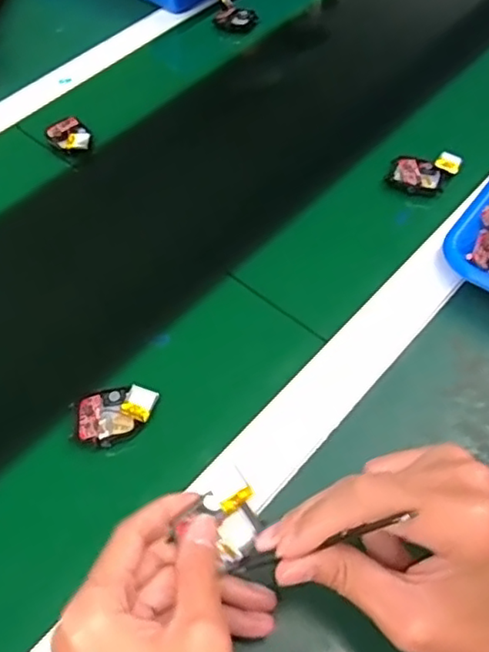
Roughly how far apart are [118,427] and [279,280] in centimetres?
20.0

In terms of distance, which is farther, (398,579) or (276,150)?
(276,150)

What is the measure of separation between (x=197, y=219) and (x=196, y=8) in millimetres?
301

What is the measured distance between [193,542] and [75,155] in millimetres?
384

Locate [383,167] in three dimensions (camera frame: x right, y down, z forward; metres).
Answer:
(0.122, -0.140, 0.529)

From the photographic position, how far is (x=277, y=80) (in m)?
1.475

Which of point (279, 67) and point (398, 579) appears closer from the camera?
point (398, 579)

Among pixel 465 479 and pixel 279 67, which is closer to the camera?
pixel 465 479

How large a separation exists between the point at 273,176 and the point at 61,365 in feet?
2.968

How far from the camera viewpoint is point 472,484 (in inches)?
11.05

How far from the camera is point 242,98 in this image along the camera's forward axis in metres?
1.529

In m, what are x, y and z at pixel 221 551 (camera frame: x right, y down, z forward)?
(-0.013, 0.120, 0.342)

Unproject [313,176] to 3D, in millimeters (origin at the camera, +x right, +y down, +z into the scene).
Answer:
(177, -388, 1553)

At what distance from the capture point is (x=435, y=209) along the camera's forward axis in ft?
1.689

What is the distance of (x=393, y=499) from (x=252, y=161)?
4.674 feet

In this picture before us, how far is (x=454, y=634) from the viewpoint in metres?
0.278

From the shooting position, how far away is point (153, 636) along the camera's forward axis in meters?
0.282

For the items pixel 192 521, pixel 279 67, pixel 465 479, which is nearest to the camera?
pixel 465 479

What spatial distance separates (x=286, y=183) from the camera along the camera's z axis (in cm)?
159.6

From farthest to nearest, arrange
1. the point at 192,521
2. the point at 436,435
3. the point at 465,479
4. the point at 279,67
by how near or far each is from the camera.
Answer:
the point at 279,67, the point at 436,435, the point at 192,521, the point at 465,479

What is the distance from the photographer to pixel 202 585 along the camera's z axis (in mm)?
308

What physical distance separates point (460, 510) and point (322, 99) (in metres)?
1.358

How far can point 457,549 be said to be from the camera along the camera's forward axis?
0.264 meters
